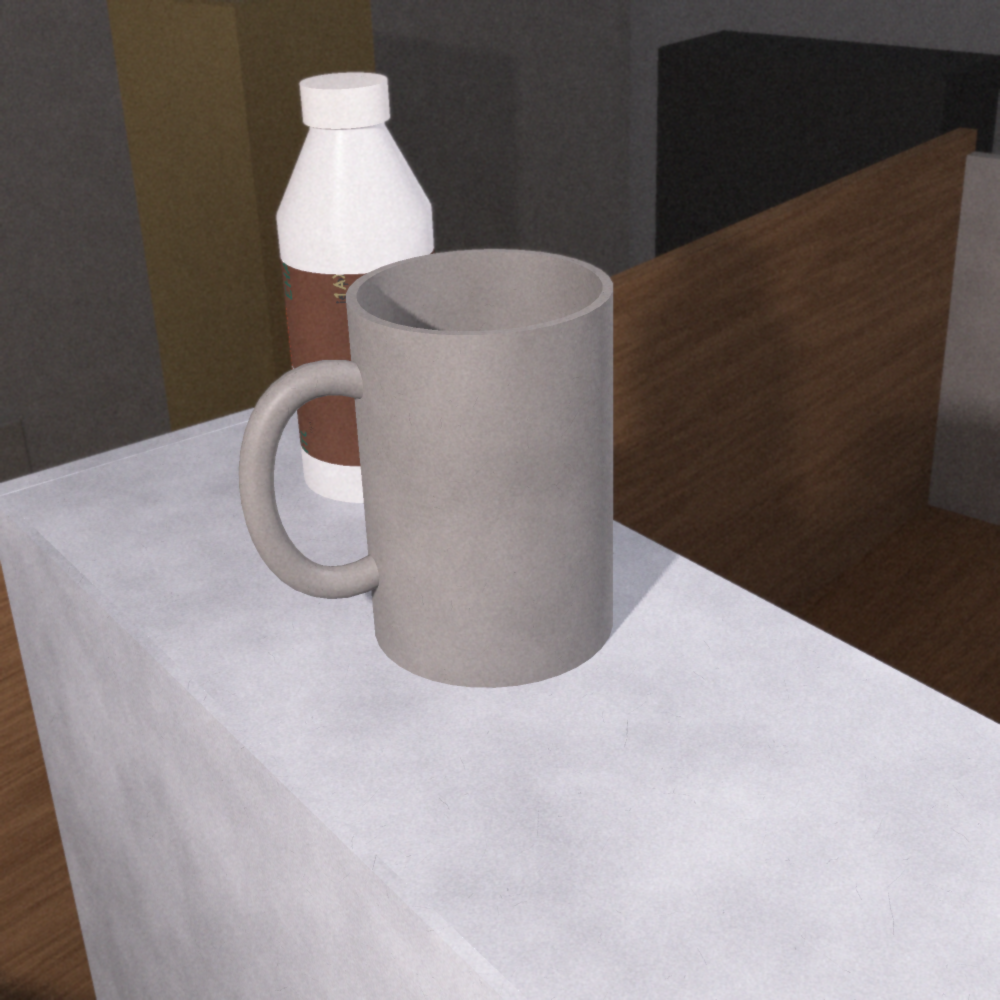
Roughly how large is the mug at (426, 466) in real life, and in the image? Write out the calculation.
True size ≈ 12.7 cm
Opposite edges: (426, 255), (426, 678)
Size in pixels = 678 - 255 = 423 px
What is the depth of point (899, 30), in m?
4.040
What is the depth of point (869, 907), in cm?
33.6
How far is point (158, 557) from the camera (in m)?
0.501
